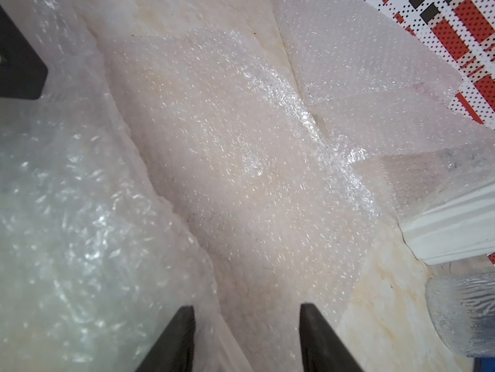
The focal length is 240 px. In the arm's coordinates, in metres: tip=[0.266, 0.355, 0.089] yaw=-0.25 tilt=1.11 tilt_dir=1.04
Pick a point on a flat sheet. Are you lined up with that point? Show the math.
Flat sheet: pixel (231, 163)
Spot straight below the gripper: (184, 337)
Error right in the picture ≈ 0.025 m
Error up in the picture ≈ 0.134 m
Picture right, in the arm's axes = (cos(yaw), sin(yaw)) = (cos(-0.25), sin(-0.25)) = (0.969, -0.247)
Picture up, in the arm's axes = (-sin(yaw), cos(yaw)) = (0.247, 0.969)
Move = error right * picture right + error up * picture up = 0.025 * (0.969, -0.247) + 0.134 * (0.247, 0.969) = (0.057, 0.124) m
Target = tip + move = (0.266, 0.355) + (0.057, 0.124) = (0.323, 0.479) m
Length of the move = sqrt(0.057^2 + 0.124^2) = 0.136 m
Lined up (within 0.02 m)? 0.136 >= 0.02, so no
